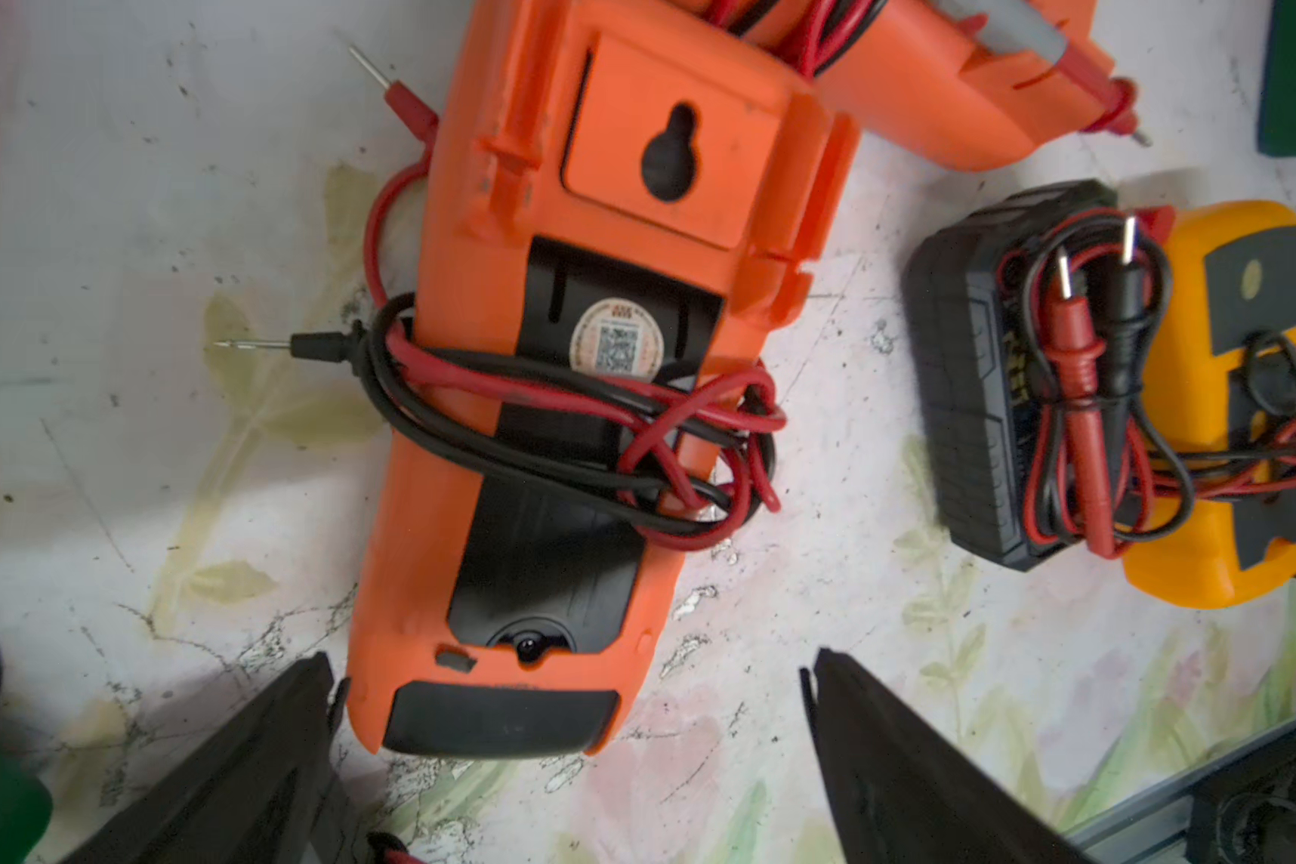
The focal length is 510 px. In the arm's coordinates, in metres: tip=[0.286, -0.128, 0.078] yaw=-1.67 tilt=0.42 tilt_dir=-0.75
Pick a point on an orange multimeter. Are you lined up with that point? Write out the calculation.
Orange multimeter: pixel (640, 160)
Spot straight below the gripper: (547, 617)
Gap right in the image ~ 0.016 m
Gap up in the image ~ 0.091 m
Image right, in the arm's axes = (cos(yaw), sin(yaw)) = (cos(-1.67), sin(-1.67)) = (-0.099, -0.995)
Image up, in the arm's axes = (-sin(yaw), cos(yaw)) = (0.995, -0.099)
Move = gap right * image right + gap up * image up = 0.016 * (-0.099, -0.995) + 0.091 * (0.995, -0.099) = (0.089, -0.025) m
Goal = tip + move = (0.286, -0.128) + (0.089, -0.025) = (0.375, -0.153) m
Distance to move = sqrt(0.089**2 + (-0.025)**2) = 0.092 m
Lined up (within 0.02 m)? 0.092 >= 0.02, so no
